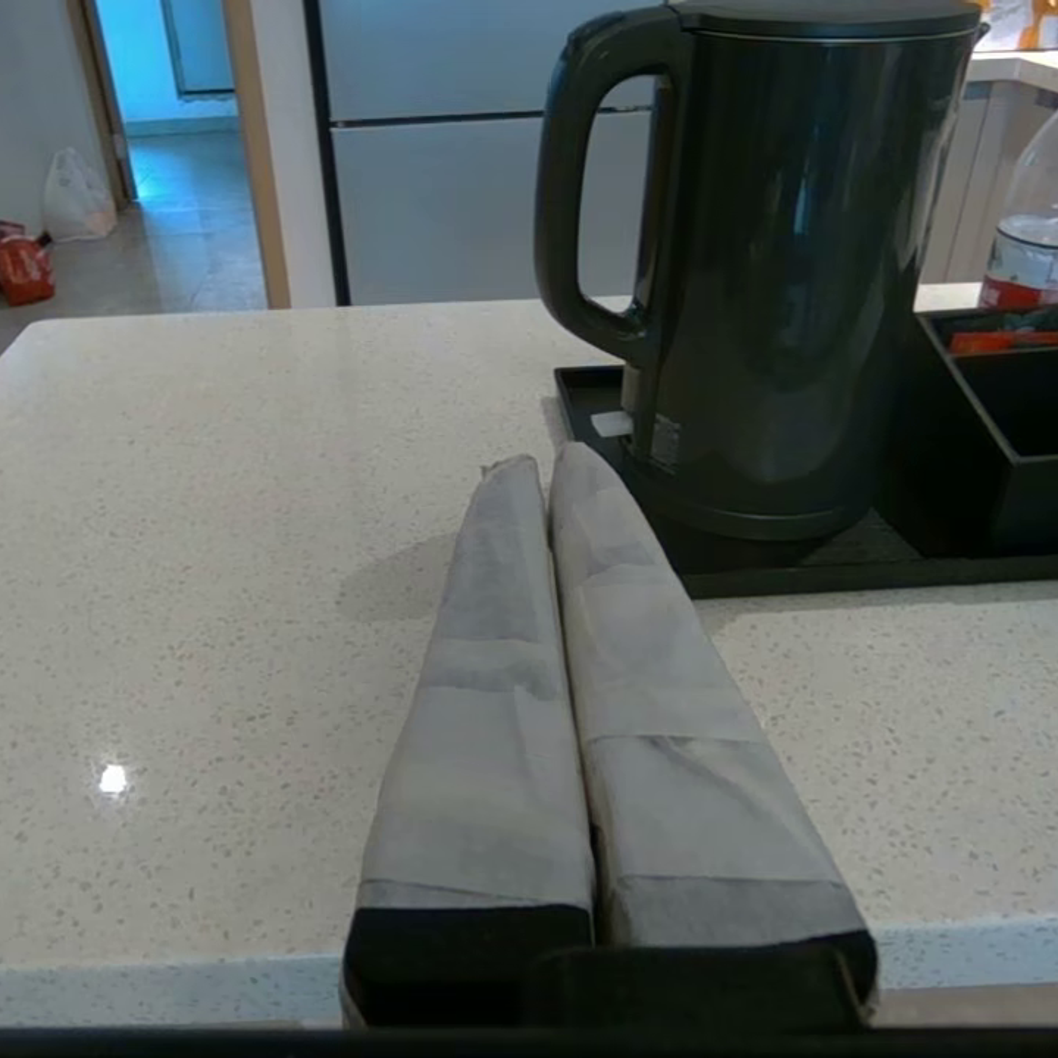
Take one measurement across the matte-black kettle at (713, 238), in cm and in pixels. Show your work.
Actual size ≈ 18.2 cm
Endpoints: (537, 199), (915, 284)
Apparent size = √((915 - 537)² + (284 - 199)²) = 387 px
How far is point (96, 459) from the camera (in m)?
0.605
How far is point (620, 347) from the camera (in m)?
0.487
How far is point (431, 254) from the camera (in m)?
1.983
